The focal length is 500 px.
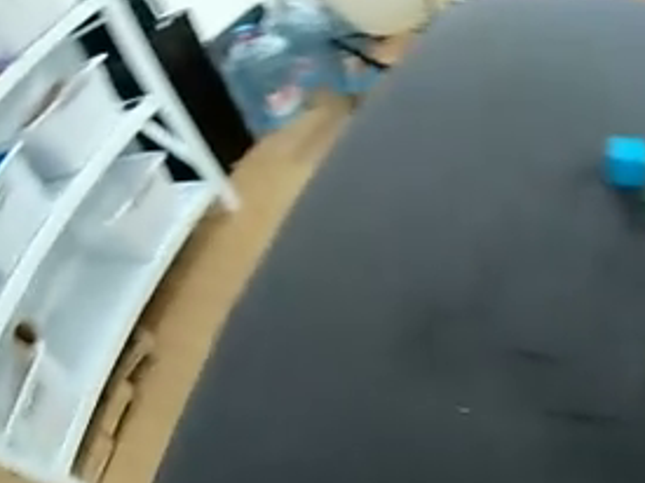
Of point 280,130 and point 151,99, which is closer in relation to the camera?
point 151,99

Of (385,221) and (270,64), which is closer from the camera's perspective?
(385,221)

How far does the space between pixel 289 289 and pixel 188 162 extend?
1.45 m

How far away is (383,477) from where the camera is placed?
28.6 cm

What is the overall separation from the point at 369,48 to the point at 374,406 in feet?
5.81

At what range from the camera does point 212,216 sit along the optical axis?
1.91 meters

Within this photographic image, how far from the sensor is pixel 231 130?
2.02m

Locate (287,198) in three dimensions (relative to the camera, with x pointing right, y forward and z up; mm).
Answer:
(-130, 1779, 156)

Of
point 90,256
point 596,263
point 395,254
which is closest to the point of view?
point 596,263

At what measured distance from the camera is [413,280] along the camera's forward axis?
378 mm

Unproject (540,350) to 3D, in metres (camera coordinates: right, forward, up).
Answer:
(0.143, 0.296, -0.071)

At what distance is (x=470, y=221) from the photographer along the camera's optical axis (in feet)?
1.30

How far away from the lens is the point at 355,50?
1823 millimetres

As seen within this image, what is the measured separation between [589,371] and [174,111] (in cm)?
157.0

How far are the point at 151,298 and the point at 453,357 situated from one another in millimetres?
1617

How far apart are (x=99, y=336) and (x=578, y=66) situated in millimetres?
1515

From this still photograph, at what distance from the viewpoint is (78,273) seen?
1810mm

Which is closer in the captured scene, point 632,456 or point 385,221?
point 632,456

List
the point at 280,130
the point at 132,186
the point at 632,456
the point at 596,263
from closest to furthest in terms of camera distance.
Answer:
1. the point at 632,456
2. the point at 596,263
3. the point at 132,186
4. the point at 280,130

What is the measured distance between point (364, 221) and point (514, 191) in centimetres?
13.4

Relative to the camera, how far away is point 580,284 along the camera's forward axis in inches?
12.41

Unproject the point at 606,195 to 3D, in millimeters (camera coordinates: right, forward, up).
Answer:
(228, 359, 46)

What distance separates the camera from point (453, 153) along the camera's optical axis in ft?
1.52
